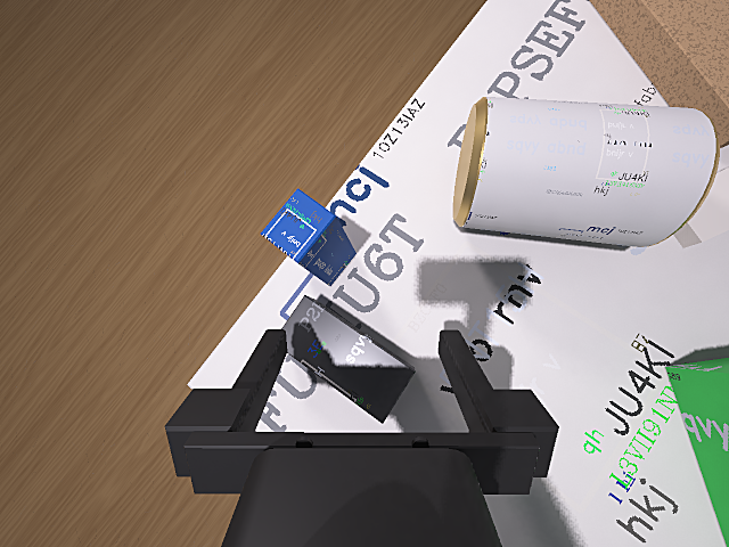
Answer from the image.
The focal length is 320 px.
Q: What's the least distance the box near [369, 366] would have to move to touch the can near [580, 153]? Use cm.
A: 8.7
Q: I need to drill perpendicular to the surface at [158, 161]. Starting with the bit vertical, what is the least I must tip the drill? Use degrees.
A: 0
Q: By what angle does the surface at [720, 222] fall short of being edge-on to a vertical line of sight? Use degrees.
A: 90
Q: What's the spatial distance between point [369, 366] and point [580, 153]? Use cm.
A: 15.4
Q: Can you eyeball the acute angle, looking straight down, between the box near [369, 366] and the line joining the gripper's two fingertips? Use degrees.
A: 34
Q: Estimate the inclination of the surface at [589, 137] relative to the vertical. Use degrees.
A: 88
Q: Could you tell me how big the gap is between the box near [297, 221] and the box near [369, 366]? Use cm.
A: 1.3
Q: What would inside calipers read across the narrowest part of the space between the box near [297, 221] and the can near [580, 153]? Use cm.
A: 6.6
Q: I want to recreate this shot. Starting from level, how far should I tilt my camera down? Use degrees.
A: 77
